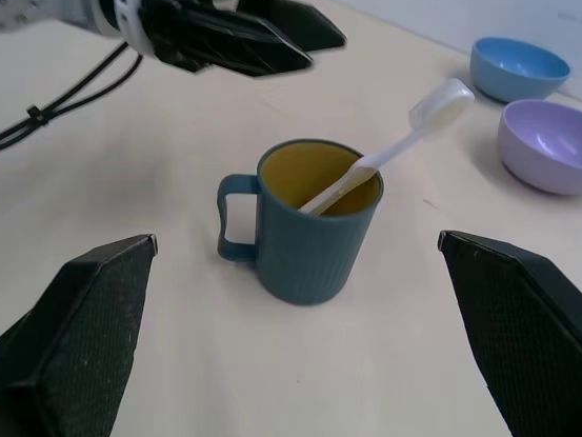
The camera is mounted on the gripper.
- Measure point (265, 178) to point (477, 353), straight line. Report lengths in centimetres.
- 18.6 cm
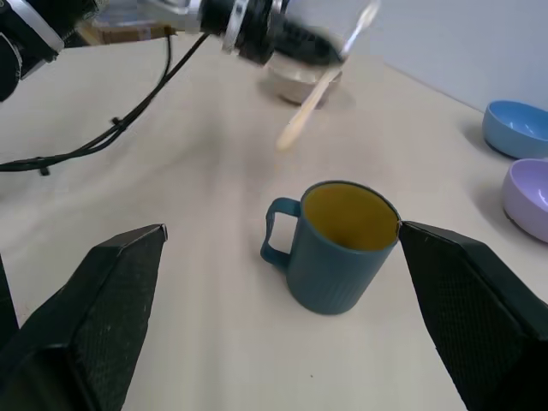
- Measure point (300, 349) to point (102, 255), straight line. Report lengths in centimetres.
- 22.5 cm
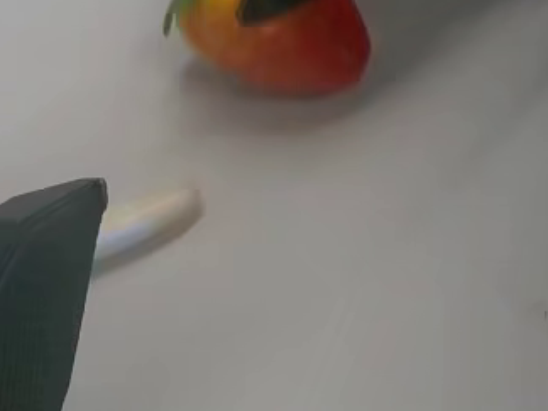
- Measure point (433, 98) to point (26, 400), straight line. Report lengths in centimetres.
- 24.8 cm
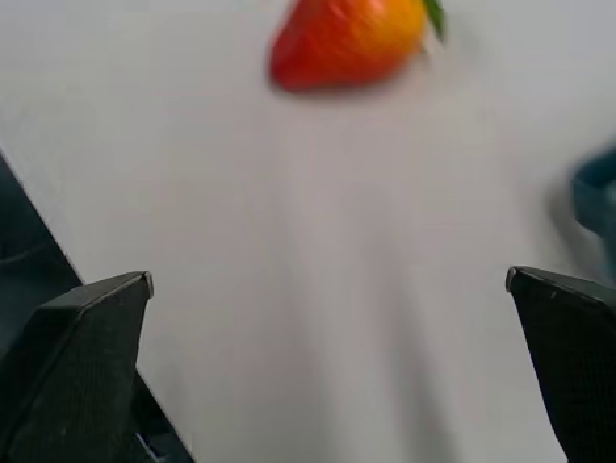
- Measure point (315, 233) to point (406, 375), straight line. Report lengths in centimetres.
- 6.6 cm
